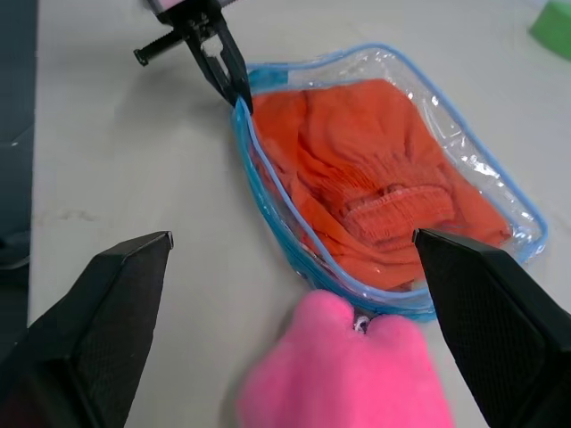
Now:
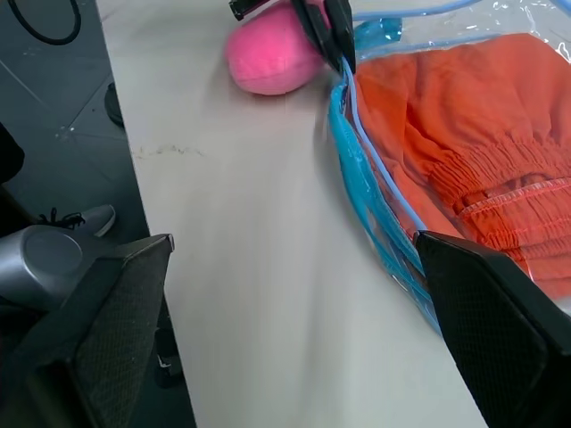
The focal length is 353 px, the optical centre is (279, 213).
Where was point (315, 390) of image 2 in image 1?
out of view
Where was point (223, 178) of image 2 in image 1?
hidden
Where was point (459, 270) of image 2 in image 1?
on the gripper
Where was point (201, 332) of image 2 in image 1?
out of view
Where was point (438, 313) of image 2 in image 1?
on the gripper
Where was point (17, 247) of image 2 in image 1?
out of view
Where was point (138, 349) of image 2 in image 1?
on the gripper
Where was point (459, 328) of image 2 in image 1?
on the gripper
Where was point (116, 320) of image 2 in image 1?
on the gripper
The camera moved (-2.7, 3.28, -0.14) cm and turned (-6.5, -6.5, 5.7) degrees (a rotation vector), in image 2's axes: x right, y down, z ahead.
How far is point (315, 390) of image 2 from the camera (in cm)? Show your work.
In image 1: out of view, so can't triangulate
Depth by eye ≈ 17.2 cm
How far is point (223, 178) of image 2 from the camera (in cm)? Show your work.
In image 1: hidden, so can't triangulate
Depth by eye ≈ 24.4 cm
